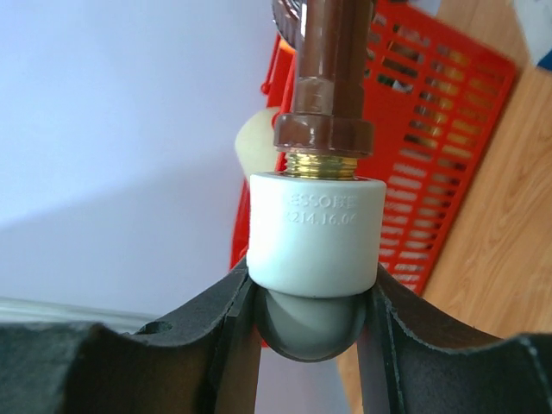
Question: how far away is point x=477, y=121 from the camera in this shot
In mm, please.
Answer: 381 millimeters.

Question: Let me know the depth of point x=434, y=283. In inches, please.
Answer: 17.9 inches.

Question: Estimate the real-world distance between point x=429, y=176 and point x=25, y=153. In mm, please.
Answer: 652 millimeters.

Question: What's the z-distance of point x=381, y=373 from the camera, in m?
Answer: 0.082 meters.

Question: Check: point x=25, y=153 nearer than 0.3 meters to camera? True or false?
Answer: False.

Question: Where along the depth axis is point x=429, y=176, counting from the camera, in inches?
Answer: 15.7 inches.

